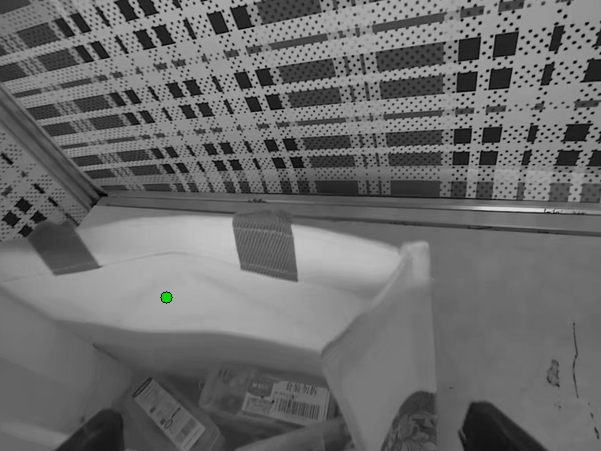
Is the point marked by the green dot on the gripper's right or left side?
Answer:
Left
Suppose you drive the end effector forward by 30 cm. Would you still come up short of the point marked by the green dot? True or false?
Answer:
False
